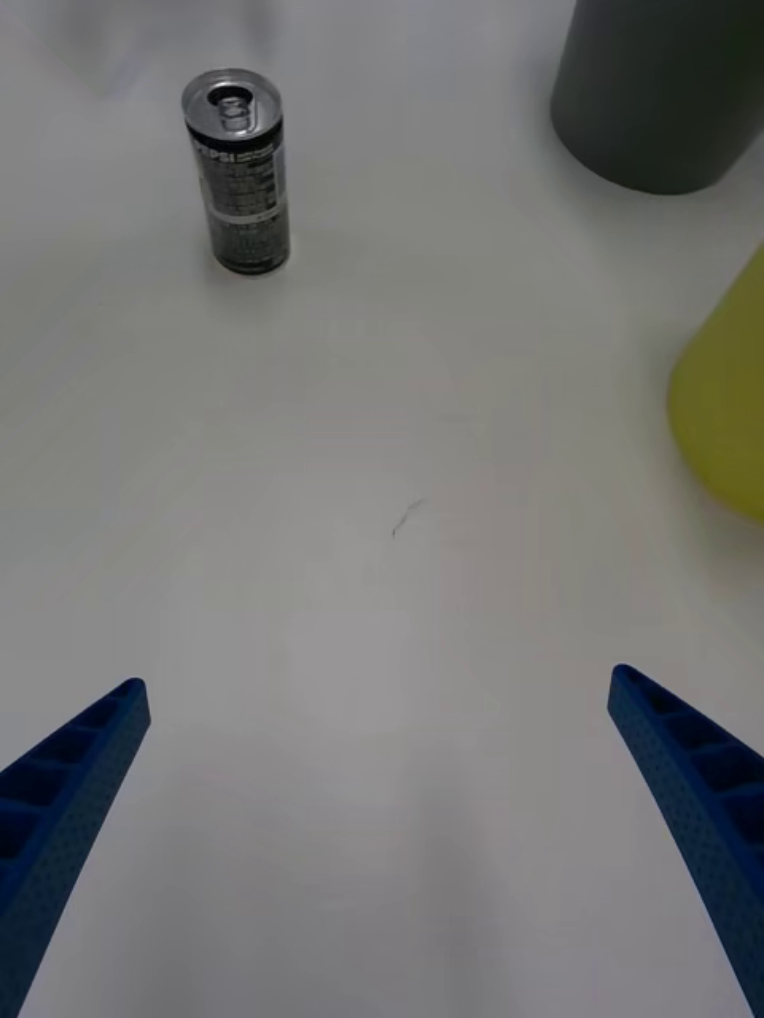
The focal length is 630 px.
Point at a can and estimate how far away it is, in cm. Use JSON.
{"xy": [239, 172], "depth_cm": 32.8}
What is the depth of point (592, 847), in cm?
29.9
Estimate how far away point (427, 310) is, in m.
0.410
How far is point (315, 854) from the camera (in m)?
0.283
